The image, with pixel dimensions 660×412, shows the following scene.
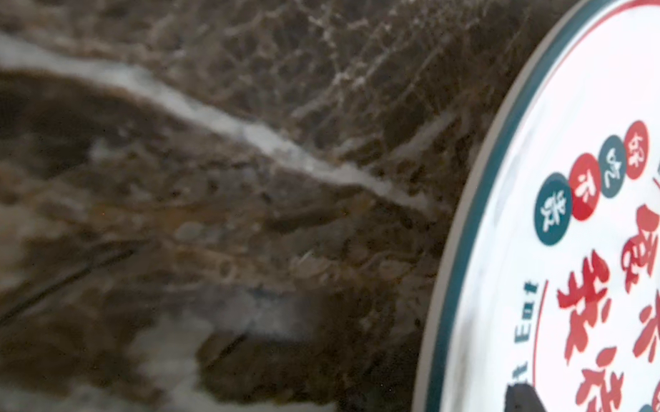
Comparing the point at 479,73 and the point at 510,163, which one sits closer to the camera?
the point at 510,163

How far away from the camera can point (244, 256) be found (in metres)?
0.088

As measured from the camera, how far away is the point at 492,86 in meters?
0.112

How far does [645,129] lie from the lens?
0.140m

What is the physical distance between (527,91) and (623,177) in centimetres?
7.9

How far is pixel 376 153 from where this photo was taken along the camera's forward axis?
98mm

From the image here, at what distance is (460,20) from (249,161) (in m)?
0.057

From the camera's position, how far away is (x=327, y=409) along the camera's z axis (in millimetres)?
100

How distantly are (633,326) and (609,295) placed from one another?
0.022m

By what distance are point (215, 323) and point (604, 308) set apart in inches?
4.59

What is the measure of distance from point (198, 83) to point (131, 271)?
2.7 cm

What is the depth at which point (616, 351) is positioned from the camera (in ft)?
0.479

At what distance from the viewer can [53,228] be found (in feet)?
0.245

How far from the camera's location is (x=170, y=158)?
8.0 cm

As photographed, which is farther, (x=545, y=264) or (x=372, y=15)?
(x=545, y=264)

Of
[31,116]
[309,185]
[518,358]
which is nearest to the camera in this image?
[31,116]

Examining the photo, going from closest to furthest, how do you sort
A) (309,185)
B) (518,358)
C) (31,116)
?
(31,116) < (309,185) < (518,358)

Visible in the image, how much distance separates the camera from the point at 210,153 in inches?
3.25

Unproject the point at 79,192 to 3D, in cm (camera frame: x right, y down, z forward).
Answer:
(-3.3, -0.3, 7.5)

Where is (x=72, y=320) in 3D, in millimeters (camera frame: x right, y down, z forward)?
(-33, 14, 77)

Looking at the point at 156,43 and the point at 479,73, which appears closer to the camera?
the point at 156,43

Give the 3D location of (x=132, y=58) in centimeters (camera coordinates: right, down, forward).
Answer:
(-2.7, -2.0, 7.5)
